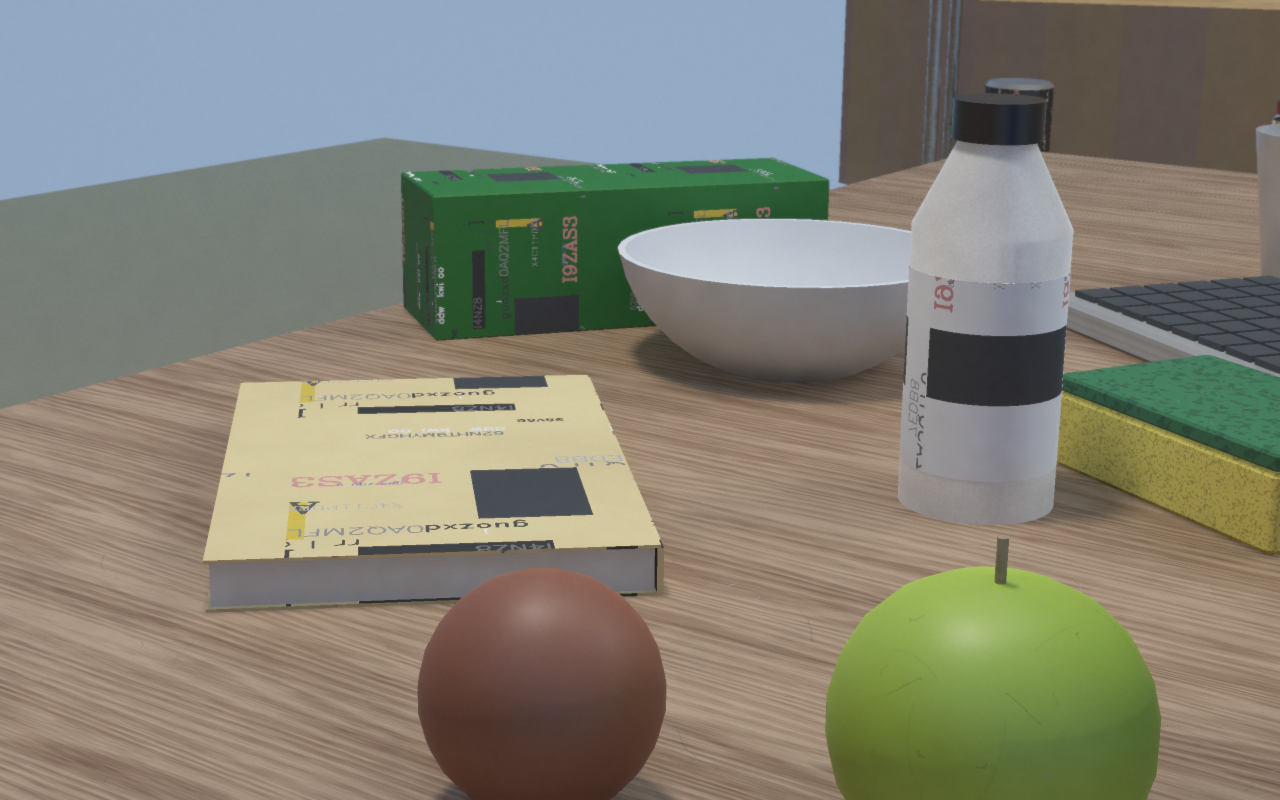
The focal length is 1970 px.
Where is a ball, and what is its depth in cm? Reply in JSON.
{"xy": [541, 689], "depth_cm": 42.1}
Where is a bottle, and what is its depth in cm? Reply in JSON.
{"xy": [986, 323], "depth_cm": 63.3}
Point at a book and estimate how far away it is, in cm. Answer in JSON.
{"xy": [421, 493], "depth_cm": 62.5}
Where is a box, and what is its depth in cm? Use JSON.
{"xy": [567, 237], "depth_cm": 89.0}
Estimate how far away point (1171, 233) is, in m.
1.16
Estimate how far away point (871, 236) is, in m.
0.90
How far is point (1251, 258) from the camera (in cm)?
108.8
